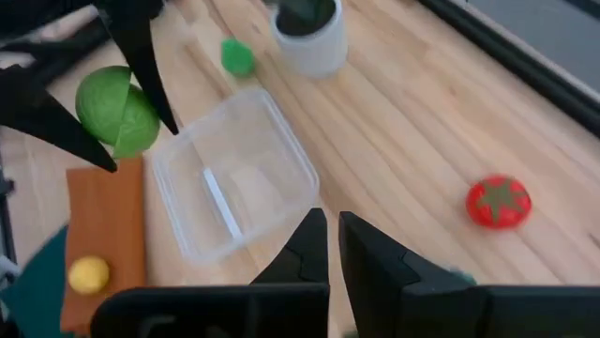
Please give the three-axis offset from the jaws to the potted plant. Round it.
Answer: 0 in left, 4 in up and 13 in forward
In this picture, how far from the camera is the red tomato? Round it.
Answer: 11 in
Which way is the red tomato from the gripper, left or right?
Answer: Right
